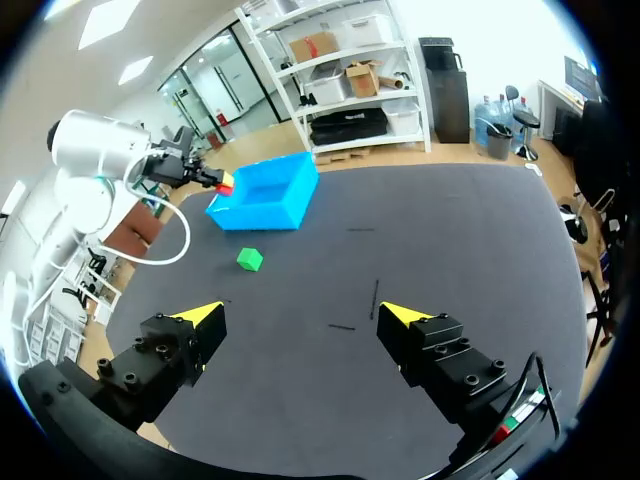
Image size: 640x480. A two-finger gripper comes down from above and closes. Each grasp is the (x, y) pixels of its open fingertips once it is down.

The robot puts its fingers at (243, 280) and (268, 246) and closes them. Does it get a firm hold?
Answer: Yes

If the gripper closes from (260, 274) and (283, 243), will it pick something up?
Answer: No

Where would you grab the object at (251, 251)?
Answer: [[245, 277], [261, 247]]

